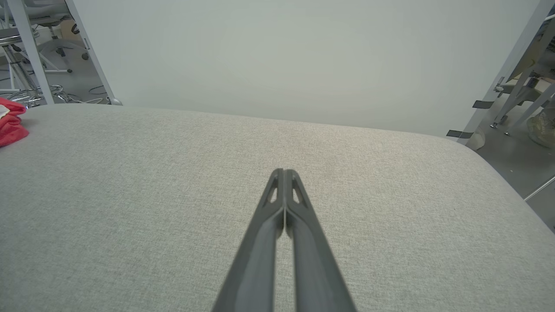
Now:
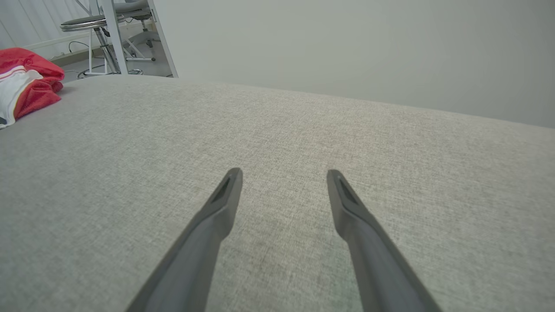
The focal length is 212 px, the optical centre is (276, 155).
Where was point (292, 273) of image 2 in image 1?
[223, 202]
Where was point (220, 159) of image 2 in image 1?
[183, 164]
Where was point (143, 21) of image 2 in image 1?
[51, 28]
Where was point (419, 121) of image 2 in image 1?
[290, 133]
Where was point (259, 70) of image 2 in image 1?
[194, 93]
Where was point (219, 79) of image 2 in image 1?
[158, 99]
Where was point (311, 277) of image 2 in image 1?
[231, 202]
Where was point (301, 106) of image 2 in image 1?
[227, 128]
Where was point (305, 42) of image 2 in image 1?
[229, 74]
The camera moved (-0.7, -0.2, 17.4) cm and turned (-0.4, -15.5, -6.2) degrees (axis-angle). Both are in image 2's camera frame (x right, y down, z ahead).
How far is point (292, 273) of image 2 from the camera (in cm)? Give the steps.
In image 1: (223, 202)
Lens distortion: small
Corrected for the turn = (223, 202) rotated by (0.4, 15.5, 6.2) degrees = (277, 196)
Disparity in y = 196 - 273 = -77 px
Pixels from centre = 196 - 155 = 41 px
Depth = (focal length * move down - pixels from centre * move ahead) / disparity = (212 * (-0.2) - 41 * 17.4) / (-77) = (-42.4 - 713.4) / (-77) = -755.8 / (-77) = 9.8 cm
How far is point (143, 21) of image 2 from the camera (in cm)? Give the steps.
In image 1: (51, 28)
Lens distortion: too large to triangulate
Depth by eye ≈ 227.3 cm
